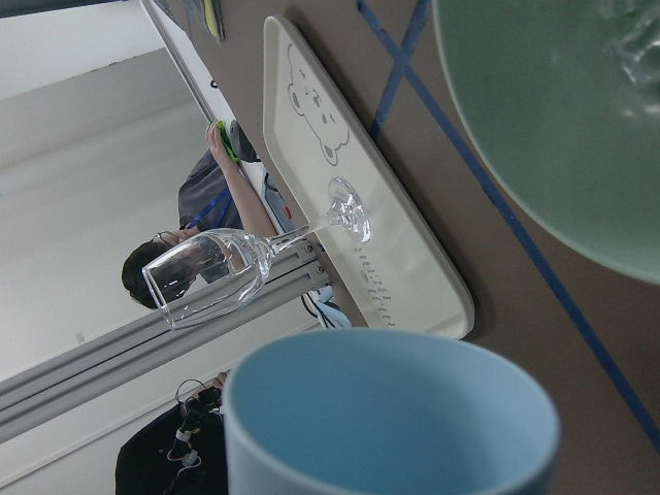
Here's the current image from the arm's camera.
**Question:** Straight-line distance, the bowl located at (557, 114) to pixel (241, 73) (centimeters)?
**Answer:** 57.8

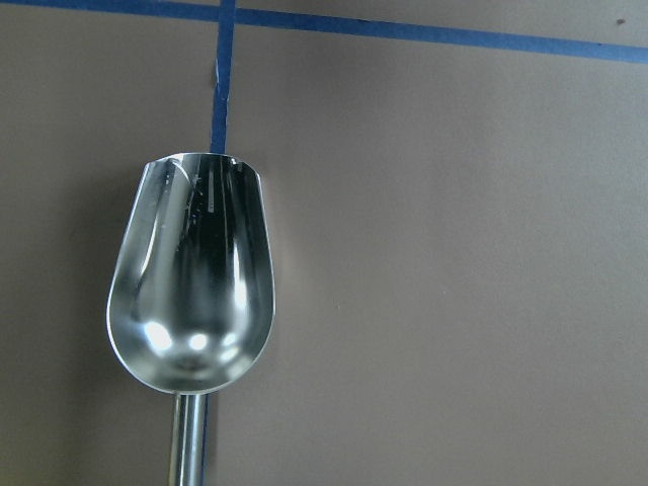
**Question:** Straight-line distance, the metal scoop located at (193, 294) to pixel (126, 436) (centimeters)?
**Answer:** 12.6

